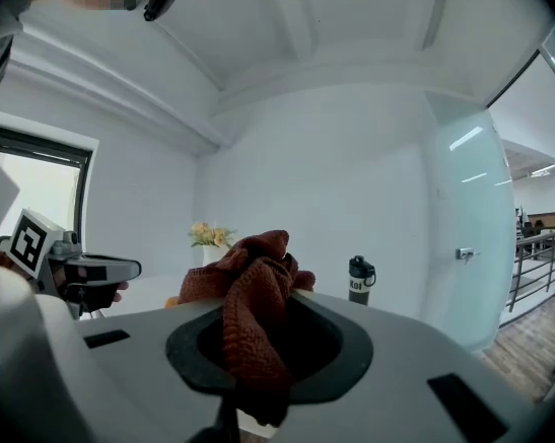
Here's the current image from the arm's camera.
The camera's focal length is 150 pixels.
If you measured straight from the spot at pixel x=230, y=83 to the spot at pixel x=140, y=224 with a ruler, what would you get in centimetres? Answer: 200.8 centimeters.
How far off is the spot at pixel x=356, y=145 from whoever took this picture in centimetres? Answer: 103.4 centimeters.
What is the distance between the camera and the spot at pixel x=140, y=224 in centimetres? Answer: 101.9 centimeters.
Based on this photo, what's the distance between the spot at pixel x=356, y=145 and the spot at pixel x=372, y=243 in centimetres? Answer: 75.0 centimeters.
